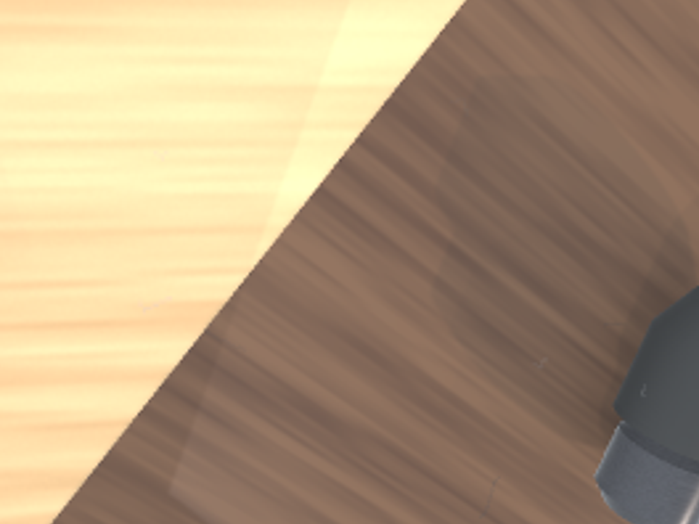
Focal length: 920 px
<question>what depth is the spot at pixel <401, 86> at
[mm] Format: JSON</question>
<answer>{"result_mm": 125}</answer>
<question>what depth is the plug at <692, 408> at
[mm] Format: JSON</question>
<answer>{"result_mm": 123}</answer>
<question>what depth is the spot at pixel <342, 138> at
[mm] Format: JSON</question>
<answer>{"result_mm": 126}</answer>
<question>what depth is the spot at pixel <218, 456> at
[mm] Format: JSON</question>
<answer>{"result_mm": 136}</answer>
<question>what depth is the spot at pixel <430, 353> at
[mm] Format: JSON</question>
<answer>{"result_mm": 136}</answer>
<question>what depth is the spot at pixel <152, 144> at
[mm] Format: JSON</question>
<answer>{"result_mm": 123}</answer>
